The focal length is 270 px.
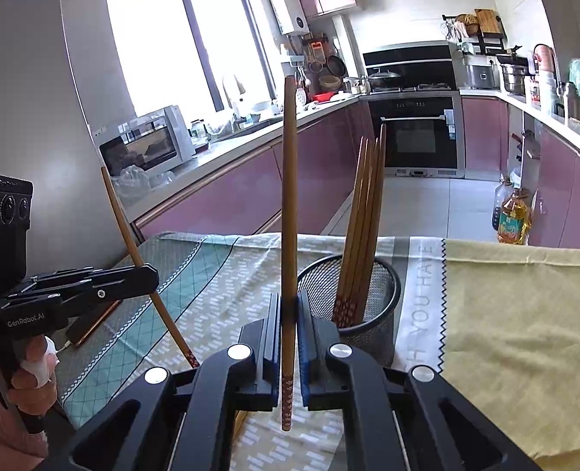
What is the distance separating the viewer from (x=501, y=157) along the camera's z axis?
1647 millimetres

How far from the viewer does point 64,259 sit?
1.448 feet

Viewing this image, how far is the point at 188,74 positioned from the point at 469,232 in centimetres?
208.2

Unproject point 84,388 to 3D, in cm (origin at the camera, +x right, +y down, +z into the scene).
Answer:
(-29.9, 22.4, 25.4)

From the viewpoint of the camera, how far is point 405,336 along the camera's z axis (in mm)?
243

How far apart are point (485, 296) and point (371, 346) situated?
17.7 centimetres

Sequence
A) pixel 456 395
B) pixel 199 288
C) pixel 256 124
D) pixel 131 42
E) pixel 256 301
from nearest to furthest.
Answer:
pixel 456 395 → pixel 256 301 → pixel 199 288 → pixel 131 42 → pixel 256 124

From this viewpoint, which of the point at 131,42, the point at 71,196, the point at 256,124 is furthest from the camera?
the point at 256,124

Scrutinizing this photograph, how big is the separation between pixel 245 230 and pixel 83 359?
2.714 ft

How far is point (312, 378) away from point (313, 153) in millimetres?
1557

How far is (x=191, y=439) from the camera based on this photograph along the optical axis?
0.044 metres

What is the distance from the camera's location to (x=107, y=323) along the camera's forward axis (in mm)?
377

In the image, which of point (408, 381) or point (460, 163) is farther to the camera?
point (460, 163)

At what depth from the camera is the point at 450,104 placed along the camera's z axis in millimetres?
1668

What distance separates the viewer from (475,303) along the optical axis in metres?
0.241

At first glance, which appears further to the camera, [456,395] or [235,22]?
[235,22]

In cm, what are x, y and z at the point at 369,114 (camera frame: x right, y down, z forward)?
(69.6, -105.3, 209.8)

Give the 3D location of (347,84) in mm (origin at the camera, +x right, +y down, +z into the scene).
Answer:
(580, -1504, 2326)

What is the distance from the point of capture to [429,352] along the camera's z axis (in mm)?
218

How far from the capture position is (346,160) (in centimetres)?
195.2

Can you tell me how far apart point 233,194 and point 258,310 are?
747 mm

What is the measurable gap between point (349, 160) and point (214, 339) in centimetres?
193.0

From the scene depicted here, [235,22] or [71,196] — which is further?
[235,22]
